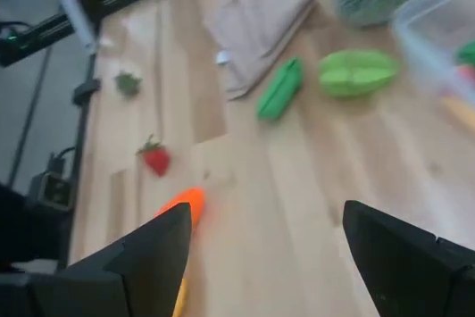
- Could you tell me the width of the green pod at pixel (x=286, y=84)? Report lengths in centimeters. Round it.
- 3 cm.
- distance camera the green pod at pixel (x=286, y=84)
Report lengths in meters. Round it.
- 0.33 m.
